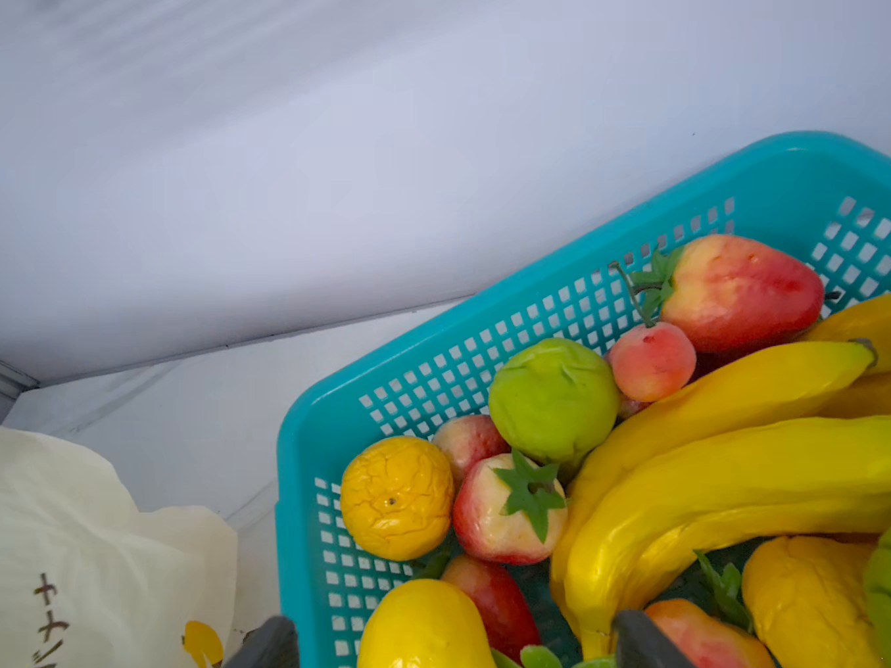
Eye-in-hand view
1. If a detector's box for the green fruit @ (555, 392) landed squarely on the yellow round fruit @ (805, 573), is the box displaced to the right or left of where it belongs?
right
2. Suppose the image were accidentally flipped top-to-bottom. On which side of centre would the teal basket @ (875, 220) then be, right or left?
right
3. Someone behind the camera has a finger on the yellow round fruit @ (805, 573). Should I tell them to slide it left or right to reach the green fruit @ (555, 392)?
left
